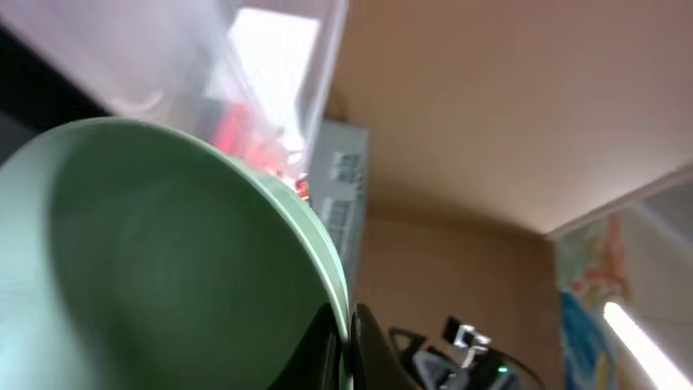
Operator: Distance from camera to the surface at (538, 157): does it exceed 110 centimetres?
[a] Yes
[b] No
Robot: b
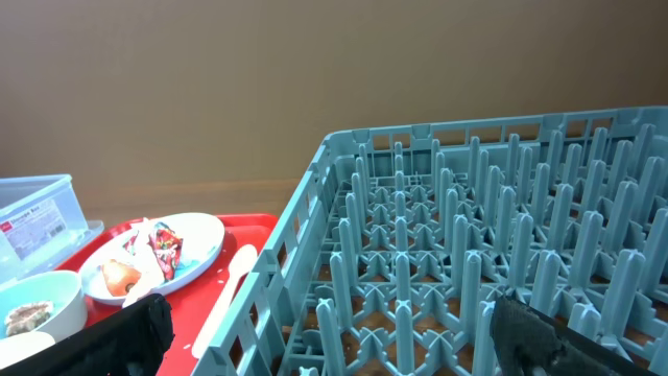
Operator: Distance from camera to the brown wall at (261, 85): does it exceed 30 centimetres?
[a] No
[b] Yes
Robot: b
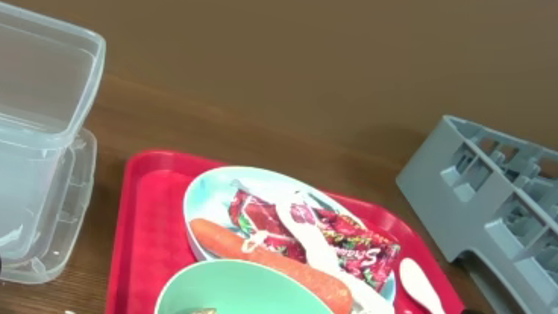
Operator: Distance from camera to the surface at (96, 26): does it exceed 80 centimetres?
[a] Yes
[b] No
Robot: b
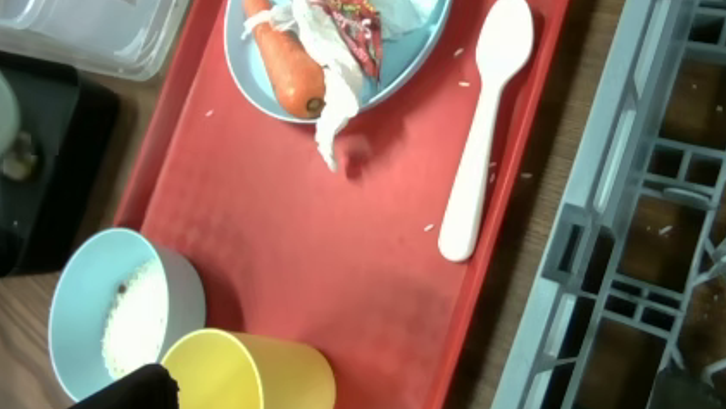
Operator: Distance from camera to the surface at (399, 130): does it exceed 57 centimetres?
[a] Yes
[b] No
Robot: b
